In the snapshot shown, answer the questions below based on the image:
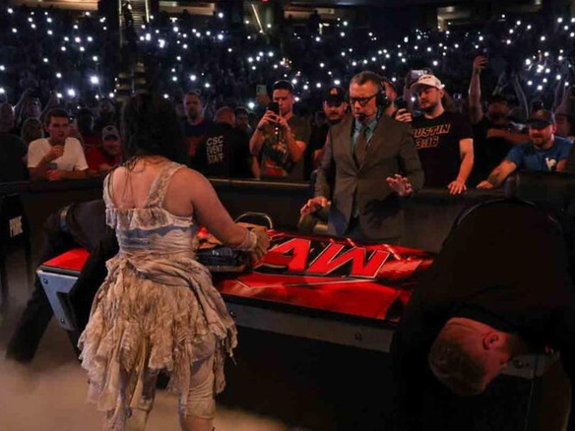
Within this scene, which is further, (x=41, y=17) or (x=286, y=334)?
(x=41, y=17)

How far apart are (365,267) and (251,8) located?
22797 millimetres

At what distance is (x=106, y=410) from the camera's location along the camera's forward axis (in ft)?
7.73

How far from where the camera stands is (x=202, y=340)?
2.31 metres

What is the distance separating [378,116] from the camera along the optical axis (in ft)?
11.5

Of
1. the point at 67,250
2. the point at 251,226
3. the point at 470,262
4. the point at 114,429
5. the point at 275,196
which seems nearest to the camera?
the point at 470,262

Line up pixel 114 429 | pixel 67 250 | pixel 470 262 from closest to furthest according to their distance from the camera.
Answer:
pixel 470 262 < pixel 114 429 < pixel 67 250

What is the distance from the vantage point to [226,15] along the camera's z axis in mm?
23392

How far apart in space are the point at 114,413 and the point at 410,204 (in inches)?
102

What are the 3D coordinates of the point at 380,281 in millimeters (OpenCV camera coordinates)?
(441, 315, 2651)

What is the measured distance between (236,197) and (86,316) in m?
2.14

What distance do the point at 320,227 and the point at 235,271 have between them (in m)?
1.35

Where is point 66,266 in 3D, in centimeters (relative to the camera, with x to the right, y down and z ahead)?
(-121, 28, 316)

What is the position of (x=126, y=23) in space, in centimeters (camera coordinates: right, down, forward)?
(-466, -559, 1665)

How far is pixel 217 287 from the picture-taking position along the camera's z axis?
9.19ft

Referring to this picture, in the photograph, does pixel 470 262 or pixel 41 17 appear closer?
pixel 470 262

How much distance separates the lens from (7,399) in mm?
3372

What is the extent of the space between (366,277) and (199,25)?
22339 millimetres

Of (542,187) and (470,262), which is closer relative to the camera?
(470,262)

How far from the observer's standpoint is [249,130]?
6982mm

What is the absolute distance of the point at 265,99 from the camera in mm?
7493

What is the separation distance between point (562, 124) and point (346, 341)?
4.31m

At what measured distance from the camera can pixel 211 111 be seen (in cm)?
1026
